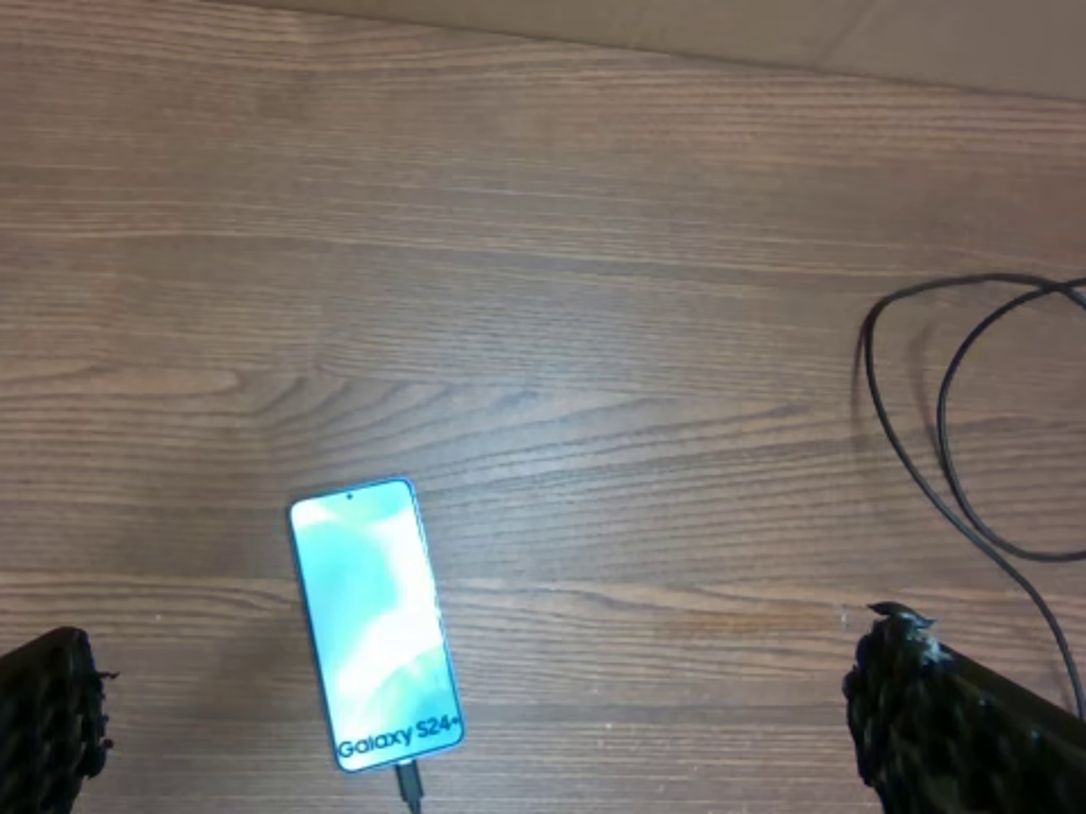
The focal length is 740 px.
Q1. Counting pixel columns from the left edge, does the phone come before the middle column? Format: JSON
A1. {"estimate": "yes"}

Q2. Would the phone mostly fit inside a crop of the image's left half? Format: JSON
A2. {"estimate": "yes"}

